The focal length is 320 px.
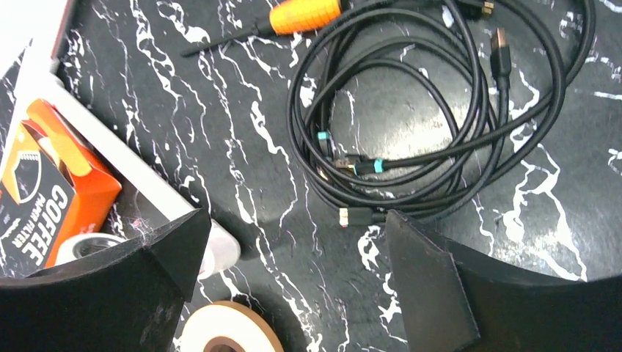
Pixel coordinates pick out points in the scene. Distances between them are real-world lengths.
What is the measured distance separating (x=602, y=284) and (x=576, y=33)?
0.228 meters

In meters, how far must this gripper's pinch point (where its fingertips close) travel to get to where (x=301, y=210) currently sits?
0.137

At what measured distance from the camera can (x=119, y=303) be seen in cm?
8.0

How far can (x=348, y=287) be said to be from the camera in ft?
0.890

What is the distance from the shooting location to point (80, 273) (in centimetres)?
7.3

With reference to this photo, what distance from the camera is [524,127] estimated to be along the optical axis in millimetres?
210

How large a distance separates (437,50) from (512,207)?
12.1 centimetres

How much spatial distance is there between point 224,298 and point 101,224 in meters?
0.197

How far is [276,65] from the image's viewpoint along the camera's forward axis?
0.288 m

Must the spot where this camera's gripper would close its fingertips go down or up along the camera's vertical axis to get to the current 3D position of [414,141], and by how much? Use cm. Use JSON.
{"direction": "up", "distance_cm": 4.6}

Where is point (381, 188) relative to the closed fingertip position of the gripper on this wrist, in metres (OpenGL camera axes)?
(0.060, 0.011, -0.086)

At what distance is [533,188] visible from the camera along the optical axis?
213mm

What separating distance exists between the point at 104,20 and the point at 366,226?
39.5cm

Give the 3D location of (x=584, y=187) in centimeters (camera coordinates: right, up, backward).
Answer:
(17.5, -0.5, -20.1)

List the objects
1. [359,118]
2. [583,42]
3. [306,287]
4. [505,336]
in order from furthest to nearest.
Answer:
[306,287], [359,118], [583,42], [505,336]

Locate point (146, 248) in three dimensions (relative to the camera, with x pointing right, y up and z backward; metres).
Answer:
(-0.049, -0.021, -0.094)

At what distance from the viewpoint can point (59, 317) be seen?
6.1 cm

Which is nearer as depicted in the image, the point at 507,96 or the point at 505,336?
the point at 505,336

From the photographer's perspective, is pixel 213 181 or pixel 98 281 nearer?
pixel 98 281

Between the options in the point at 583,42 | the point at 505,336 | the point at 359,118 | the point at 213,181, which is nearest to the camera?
the point at 505,336

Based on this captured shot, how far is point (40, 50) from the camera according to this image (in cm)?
39.9

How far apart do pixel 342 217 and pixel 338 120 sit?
0.081 meters

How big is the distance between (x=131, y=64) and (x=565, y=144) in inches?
16.64

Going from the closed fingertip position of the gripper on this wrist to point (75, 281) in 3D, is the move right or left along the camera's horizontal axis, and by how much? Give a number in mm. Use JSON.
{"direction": "left", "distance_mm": 42}

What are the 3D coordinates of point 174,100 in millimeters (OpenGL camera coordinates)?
(-147, 85, -341)

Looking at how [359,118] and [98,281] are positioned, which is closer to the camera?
[98,281]

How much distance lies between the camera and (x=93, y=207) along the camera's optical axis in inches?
14.21
